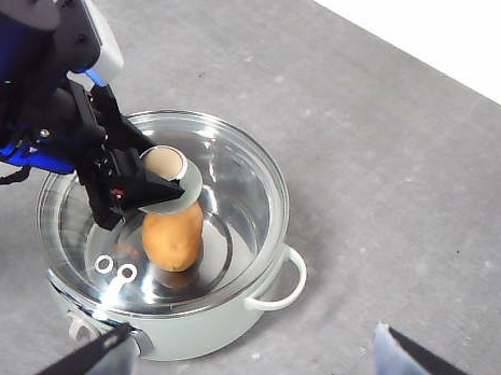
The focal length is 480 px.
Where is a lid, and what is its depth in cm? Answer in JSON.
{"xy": [107, 274], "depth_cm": 46.5}
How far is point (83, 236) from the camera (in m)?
0.51
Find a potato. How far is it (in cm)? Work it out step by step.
Pixel: (171, 236)
Edges: (142, 237), (200, 237)
Span in pixels = 200 - 142 = 58 px
True span: about 5.9 cm
Distance = focal length * true span / span in pixels = 480 * 5.9 / 58 = 48.8 cm
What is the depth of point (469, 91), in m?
0.78
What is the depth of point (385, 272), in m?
0.60
